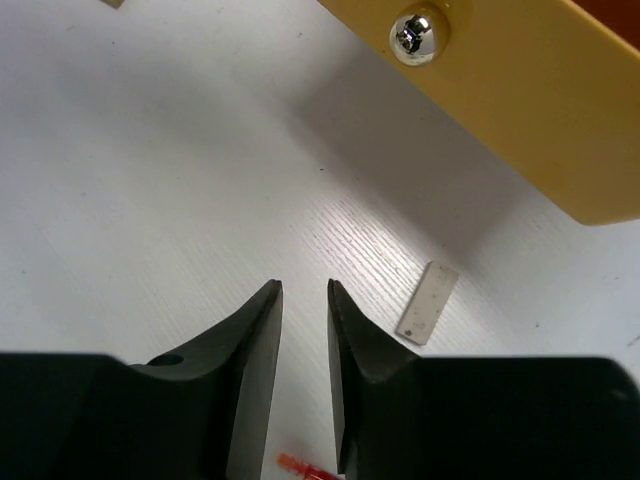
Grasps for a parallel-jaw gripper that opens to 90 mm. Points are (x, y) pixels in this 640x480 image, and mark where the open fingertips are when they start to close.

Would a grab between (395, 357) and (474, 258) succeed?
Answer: Yes

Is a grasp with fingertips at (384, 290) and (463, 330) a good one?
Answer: Yes

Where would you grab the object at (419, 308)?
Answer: [[398, 287], [456, 316]]

